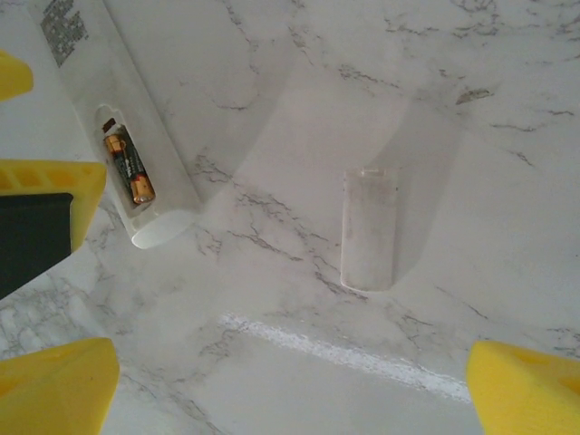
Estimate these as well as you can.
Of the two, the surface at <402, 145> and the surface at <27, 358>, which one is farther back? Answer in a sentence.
Of the two, the surface at <402, 145> and the surface at <27, 358>, the farther is the surface at <402, 145>.
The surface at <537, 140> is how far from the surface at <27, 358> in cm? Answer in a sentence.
Measured point to point, the surface at <27, 358> and the surface at <537, 140> are 18.7 cm apart.
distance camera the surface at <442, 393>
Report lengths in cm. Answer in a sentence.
The distance between the lens and the surface at <442, 393> is 17.0 cm.
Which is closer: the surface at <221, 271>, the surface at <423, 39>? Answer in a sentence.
The nearer to the camera, of the surface at <221, 271> and the surface at <423, 39>, is the surface at <423, 39>.
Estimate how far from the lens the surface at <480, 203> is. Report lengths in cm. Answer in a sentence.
The surface at <480, 203> lies at roughly 15.7 cm from the camera.
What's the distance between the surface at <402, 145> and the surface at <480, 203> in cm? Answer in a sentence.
A string stretched from the surface at <402, 145> to the surface at <480, 203> would measure 4.3 cm.
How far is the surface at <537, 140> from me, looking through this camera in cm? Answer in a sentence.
The surface at <537, 140> has a depth from the camera of 14.7 cm.
